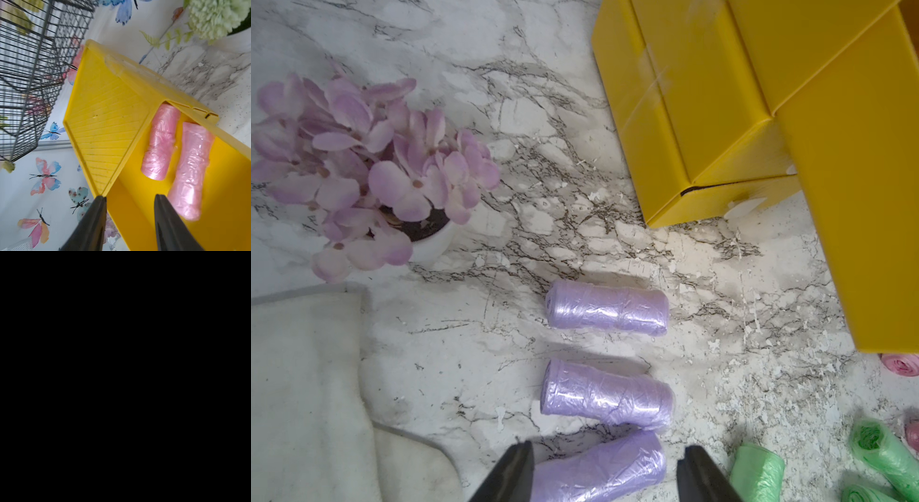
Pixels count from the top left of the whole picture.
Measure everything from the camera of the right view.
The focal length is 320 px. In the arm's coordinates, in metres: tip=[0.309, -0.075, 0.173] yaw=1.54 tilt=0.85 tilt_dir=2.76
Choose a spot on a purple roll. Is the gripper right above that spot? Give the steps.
Purple roll: at (596, 478)
Where the gripper would land: (524, 415)
Error right in the image: about 0.046 m
Error up in the image: about -0.037 m
Image right, in the arm's axes = (cos(yaw), sin(yaw)) = (cos(1.54), sin(1.54)) = (0.031, 1.000)
Image up, in the arm's axes = (-sin(yaw), cos(yaw)) = (-1.000, 0.031)
Move = error right * image right + error up * image up = 0.046 * (0.031, 1.000) + (-0.037) * (-1.000, 0.031) = (0.038, 0.045) m
Goal = tip + move = (0.309, -0.075) + (0.038, 0.045) = (0.347, -0.030) m
Length of the move = sqrt(0.038^2 + 0.045^2) = 0.059 m
Lined up (within 0.02 m)? 0.059 >= 0.02, so no
